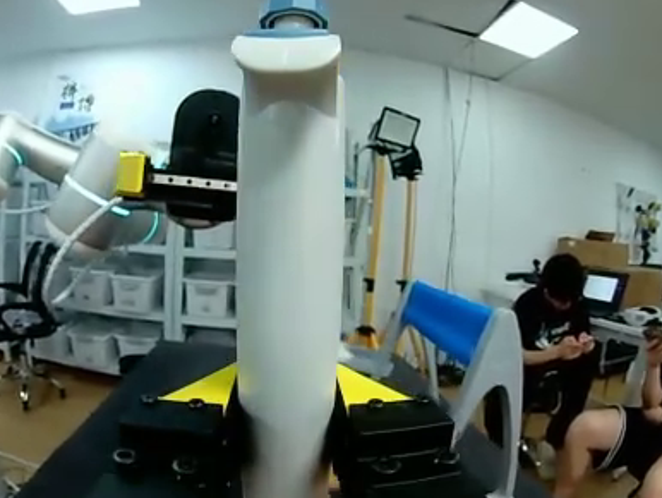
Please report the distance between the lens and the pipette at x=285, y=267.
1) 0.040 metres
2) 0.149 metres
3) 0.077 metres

3

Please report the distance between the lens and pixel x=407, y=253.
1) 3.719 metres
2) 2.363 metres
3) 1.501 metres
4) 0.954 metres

2

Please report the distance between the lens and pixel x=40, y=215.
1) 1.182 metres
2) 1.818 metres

2

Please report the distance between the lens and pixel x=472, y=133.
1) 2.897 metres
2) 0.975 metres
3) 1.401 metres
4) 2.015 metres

1

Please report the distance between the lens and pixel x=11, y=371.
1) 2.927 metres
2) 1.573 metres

2

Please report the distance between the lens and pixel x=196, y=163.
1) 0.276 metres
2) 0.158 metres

1

